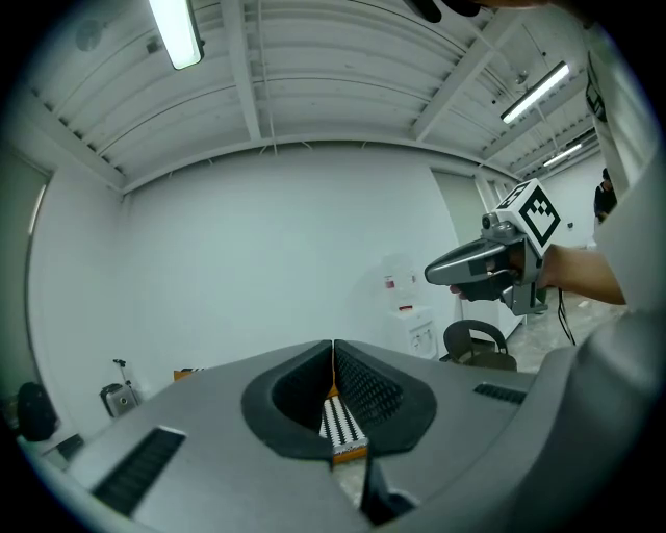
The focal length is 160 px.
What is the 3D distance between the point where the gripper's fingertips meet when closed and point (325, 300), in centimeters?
143.1

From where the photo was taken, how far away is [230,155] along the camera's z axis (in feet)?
5.111

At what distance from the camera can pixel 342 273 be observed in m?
1.579

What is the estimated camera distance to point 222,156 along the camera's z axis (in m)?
1.535

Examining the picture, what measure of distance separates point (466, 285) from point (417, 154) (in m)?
2.959

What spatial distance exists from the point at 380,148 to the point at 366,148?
0.235 m

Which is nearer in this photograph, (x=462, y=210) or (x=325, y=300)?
(x=325, y=300)

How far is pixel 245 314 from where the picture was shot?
1355 mm

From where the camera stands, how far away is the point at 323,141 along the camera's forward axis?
1.815 m

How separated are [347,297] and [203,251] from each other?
5.154 ft

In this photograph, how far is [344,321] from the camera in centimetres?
151.1

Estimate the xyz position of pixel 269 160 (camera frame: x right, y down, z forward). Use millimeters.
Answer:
(-791, -1275, 1634)

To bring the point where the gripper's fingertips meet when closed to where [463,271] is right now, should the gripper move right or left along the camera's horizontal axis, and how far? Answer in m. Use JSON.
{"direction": "right", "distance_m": 0.149}

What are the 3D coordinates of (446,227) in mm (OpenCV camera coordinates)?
(1633, -545, 1956)

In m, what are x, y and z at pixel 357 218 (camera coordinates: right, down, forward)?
(0.264, -0.527, 1.705)

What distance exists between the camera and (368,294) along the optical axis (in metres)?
1.594

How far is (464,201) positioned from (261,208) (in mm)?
3516

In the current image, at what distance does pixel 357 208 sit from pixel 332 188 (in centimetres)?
37.1

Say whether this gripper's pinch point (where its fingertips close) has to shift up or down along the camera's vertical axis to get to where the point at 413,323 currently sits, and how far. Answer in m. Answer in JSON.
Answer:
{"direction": "down", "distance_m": 0.457}

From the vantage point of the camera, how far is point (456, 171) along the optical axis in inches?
96.70

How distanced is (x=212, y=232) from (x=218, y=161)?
0.997 meters

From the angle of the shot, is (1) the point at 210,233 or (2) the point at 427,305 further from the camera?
(2) the point at 427,305

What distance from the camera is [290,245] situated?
1.532m

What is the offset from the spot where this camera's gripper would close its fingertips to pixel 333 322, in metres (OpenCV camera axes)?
(-0.011, 0.508, 1.380)

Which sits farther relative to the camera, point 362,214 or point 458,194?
point 458,194
